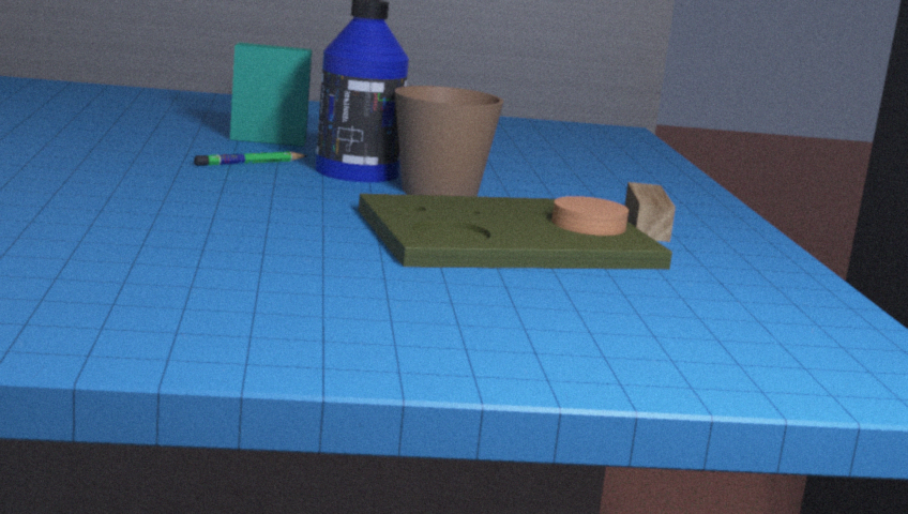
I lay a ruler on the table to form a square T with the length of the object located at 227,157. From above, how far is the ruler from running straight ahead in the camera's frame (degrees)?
36

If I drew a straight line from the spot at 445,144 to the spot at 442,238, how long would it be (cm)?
14

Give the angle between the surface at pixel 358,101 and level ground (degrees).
90

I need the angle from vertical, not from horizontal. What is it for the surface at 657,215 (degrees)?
0

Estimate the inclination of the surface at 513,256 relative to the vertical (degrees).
0

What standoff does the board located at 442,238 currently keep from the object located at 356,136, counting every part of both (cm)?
9

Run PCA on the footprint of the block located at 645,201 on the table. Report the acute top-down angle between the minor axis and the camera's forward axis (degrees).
89

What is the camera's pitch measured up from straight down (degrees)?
74

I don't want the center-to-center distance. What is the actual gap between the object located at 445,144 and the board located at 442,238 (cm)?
3

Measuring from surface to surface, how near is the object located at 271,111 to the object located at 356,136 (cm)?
6

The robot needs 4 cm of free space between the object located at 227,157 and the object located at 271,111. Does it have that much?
yep

